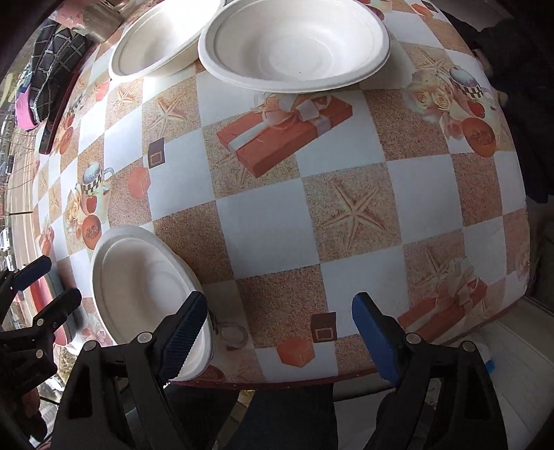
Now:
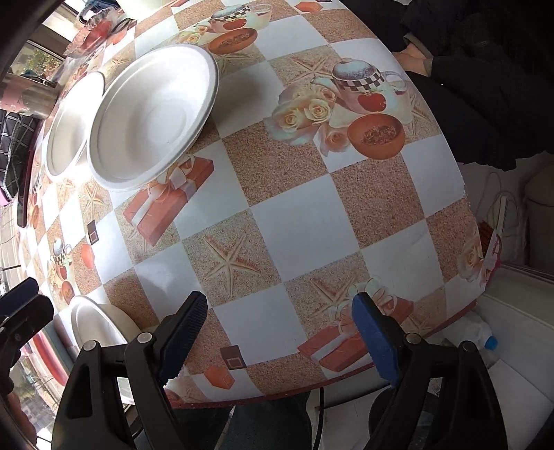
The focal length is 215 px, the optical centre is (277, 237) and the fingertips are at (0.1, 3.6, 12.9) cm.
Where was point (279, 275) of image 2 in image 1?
[400, 236]
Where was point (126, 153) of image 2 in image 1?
[242, 66]
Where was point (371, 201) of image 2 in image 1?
[474, 187]
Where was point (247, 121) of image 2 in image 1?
[386, 84]
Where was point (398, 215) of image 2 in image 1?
[488, 206]
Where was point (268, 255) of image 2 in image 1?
[395, 213]
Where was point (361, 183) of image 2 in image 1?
[469, 170]
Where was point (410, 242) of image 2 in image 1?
[492, 232]
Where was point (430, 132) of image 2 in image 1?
[509, 147]
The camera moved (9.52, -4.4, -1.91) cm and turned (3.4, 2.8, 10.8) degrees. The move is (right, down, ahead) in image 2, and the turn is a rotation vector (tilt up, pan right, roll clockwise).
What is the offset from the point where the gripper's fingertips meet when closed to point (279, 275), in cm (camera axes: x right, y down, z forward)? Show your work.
Match in image 1: (400, 236)
Lens distortion: too large to triangulate
Estimated depth: about 18.6 cm
Right of the camera = (x - centre x) * depth / focal length = (279 - 277) * 18.6 / 215 = 0.2 cm
Down from the camera = (y - centre y) * depth / focal length = (275 - 237) * 18.6 / 215 = 3.3 cm
From the fingertips = (right, down, depth) - fingertips = (0.2, 3.3, 18.6) - (0.1, 3.6, 12.9) = (0.1, -0.3, 5.7) cm
Would the fingertips close on that exact spot? no
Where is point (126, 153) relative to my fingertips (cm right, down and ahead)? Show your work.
Match in image 1: (242, 66)
Lens distortion: too large to triangulate
Estimated depth: about 18.3 cm
Right of the camera: about -17.0 cm
Down from the camera: about -9.4 cm
From the fingertips = (right, down, depth) - fingertips = (-17.0, -9.4, 18.3) - (0.1, 3.6, 12.9) = (-17.1, -13.0, 5.4) cm
Would the fingertips close on that exact spot? no
